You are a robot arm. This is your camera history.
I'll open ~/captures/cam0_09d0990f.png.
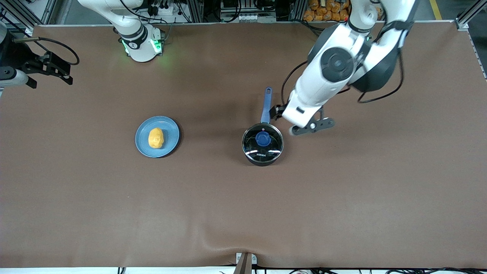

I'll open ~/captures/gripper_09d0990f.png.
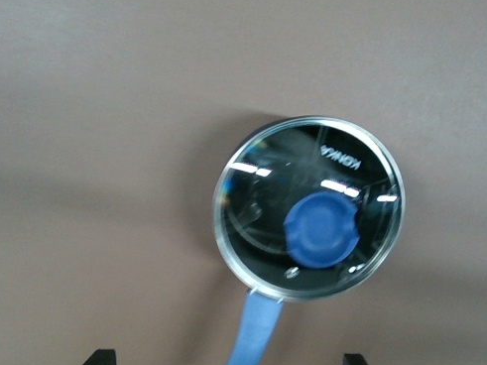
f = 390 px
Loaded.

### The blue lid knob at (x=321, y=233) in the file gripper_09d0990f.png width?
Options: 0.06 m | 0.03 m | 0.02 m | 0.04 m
0.06 m

